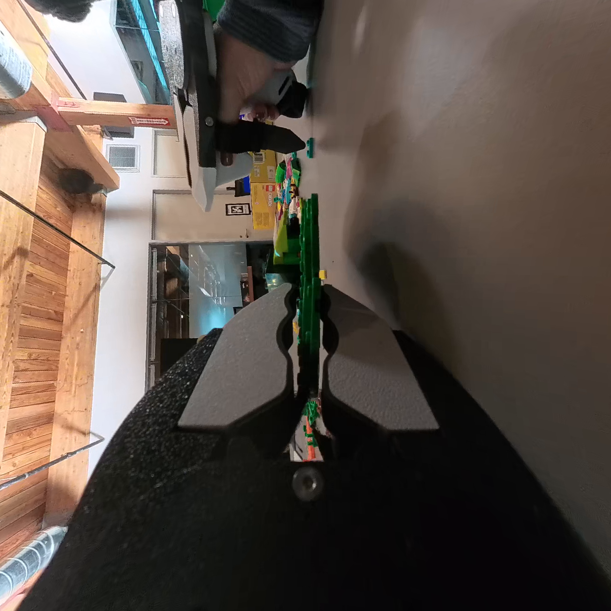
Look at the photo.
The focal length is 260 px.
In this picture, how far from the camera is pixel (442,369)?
It's roughly 0.08 m from the lens.
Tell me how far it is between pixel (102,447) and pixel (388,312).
Around 4.60 m.
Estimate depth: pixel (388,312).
Pixel (388,312) sits about 0.12 m away.
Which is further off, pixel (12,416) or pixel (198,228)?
Farther: pixel (198,228)
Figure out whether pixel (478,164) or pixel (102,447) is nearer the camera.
The nearer one is pixel (478,164).
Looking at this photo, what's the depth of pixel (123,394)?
The depth is 3.53 m.
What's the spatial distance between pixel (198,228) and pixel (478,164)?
They're about 4.79 m apart.
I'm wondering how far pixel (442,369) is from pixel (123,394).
Looks like 4.46 m.
